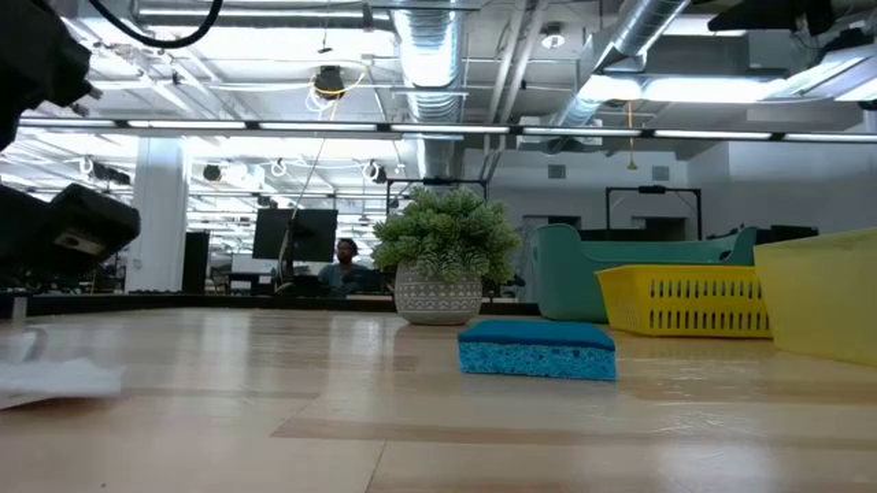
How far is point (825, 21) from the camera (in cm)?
44.4
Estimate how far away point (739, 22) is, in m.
0.467
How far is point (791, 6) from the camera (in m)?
0.441
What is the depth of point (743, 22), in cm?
46.5
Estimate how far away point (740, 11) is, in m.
0.467
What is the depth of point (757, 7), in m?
0.459
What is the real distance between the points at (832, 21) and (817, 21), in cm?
1.9
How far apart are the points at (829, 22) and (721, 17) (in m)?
0.096
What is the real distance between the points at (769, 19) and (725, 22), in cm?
3.9
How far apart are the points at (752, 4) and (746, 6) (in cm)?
0.6
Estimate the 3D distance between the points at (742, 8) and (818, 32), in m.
0.080
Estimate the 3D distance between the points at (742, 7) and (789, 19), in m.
0.047
